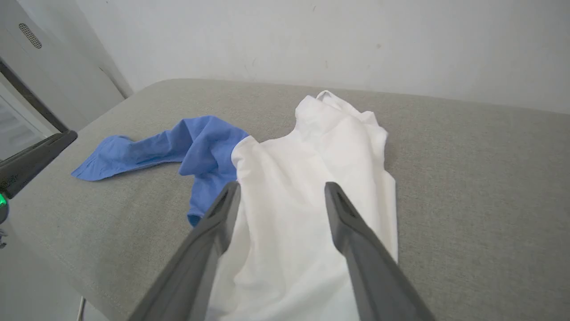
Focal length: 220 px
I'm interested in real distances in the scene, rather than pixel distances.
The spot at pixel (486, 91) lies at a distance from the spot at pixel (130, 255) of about 72.3 centimetres.
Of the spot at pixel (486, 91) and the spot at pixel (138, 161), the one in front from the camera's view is the spot at pixel (138, 161).
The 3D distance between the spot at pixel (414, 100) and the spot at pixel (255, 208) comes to 32.2 centimetres.
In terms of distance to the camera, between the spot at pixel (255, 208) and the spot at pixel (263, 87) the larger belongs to the spot at pixel (263, 87).
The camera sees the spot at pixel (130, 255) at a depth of 25.3 centimetres.
